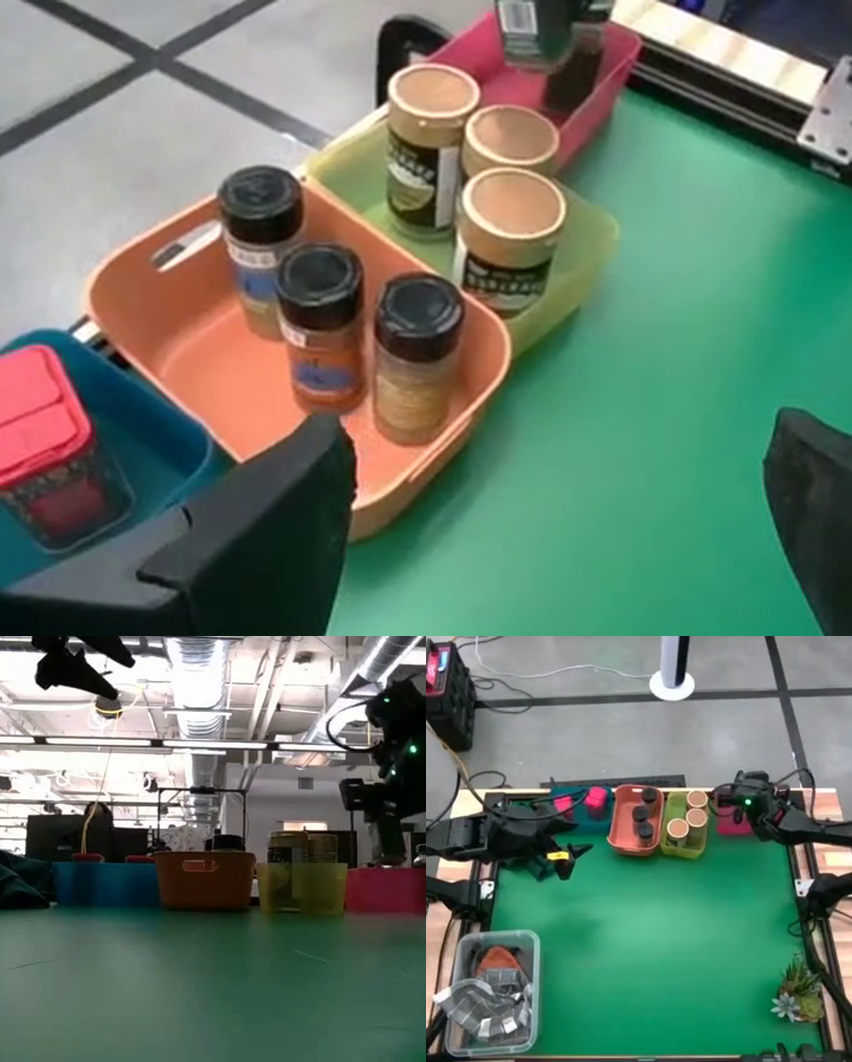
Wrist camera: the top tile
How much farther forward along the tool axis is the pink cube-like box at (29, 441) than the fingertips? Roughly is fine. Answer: 0.17m
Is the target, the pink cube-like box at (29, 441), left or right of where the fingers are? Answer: left
